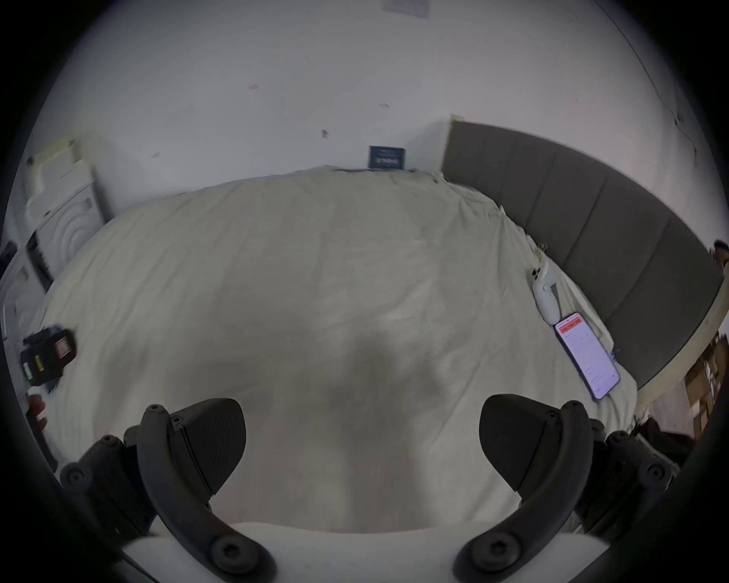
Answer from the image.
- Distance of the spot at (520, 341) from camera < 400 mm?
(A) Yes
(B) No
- A
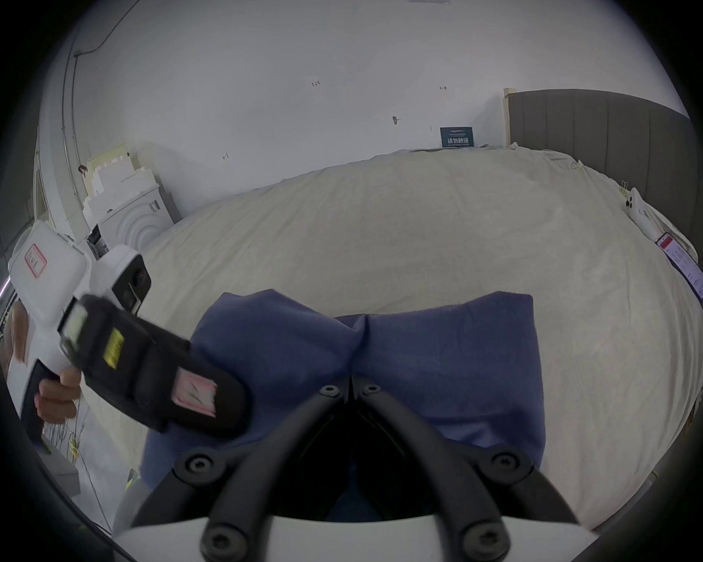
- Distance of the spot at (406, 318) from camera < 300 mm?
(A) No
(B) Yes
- B
